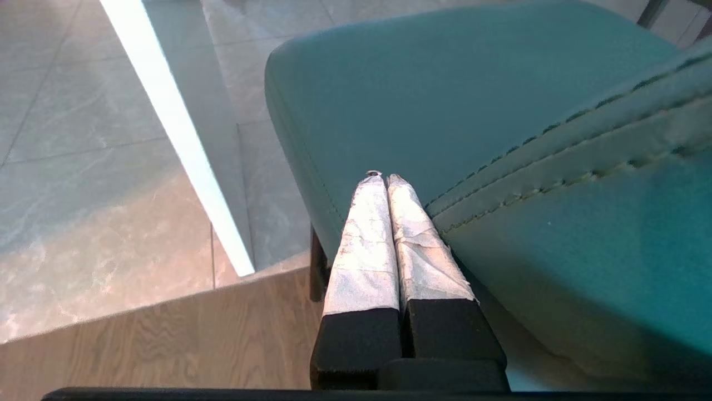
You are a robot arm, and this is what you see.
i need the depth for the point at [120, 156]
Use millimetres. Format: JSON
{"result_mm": 1073}
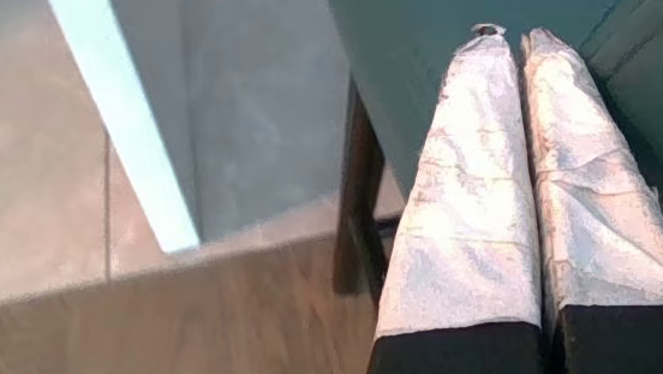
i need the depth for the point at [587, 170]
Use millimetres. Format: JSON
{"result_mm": 94}
